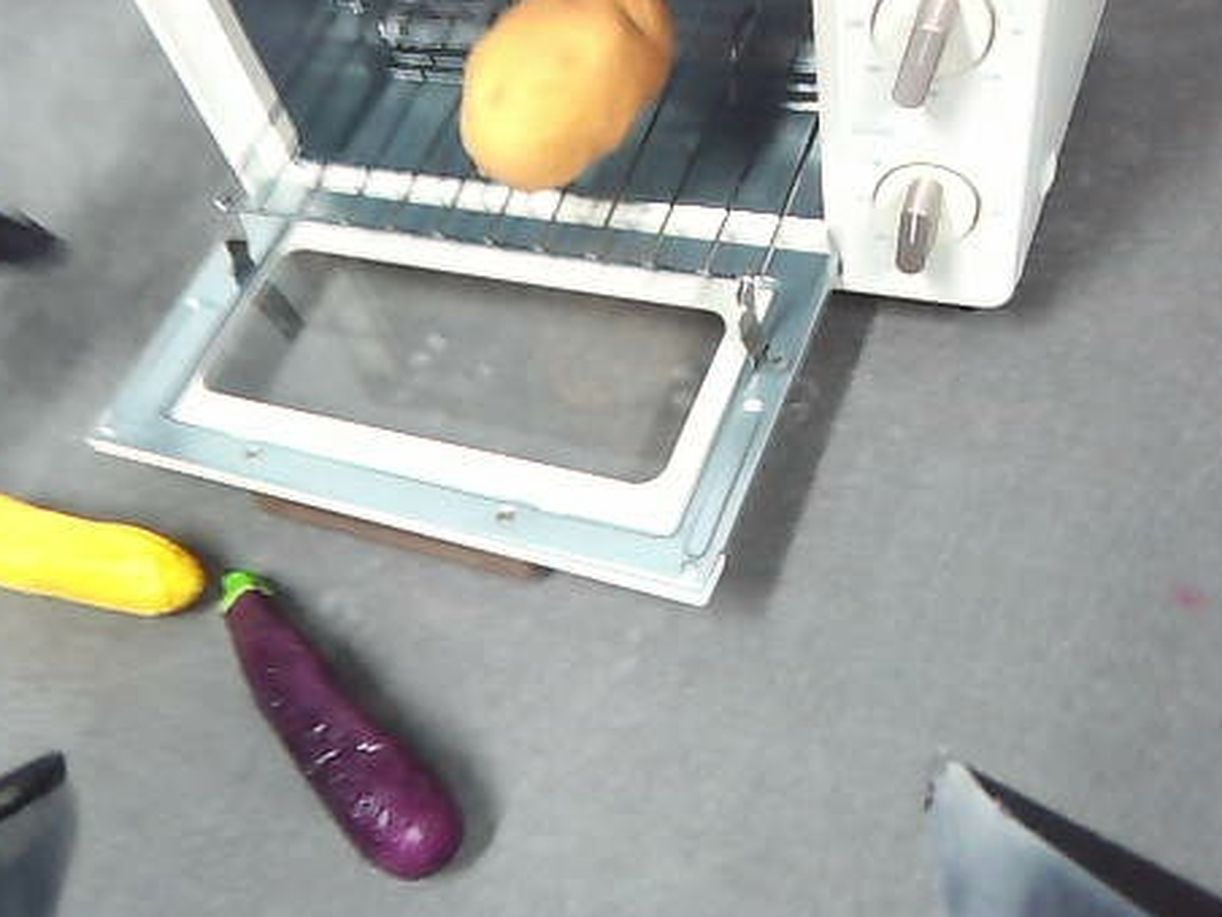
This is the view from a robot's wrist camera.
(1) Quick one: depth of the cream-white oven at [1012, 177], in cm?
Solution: The camera is 41.8cm from the cream-white oven at [1012, 177].
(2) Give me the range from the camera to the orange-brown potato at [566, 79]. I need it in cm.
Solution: The orange-brown potato at [566, 79] sits about 43.9cm away.
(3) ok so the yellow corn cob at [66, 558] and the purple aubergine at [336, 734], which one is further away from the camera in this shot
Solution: I think the yellow corn cob.
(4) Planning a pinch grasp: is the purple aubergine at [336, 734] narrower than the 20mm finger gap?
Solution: no
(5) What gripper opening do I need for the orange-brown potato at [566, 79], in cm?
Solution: About 6.5cm, judging by the image.
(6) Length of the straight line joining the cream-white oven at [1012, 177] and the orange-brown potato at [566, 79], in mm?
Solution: Close to 158mm.
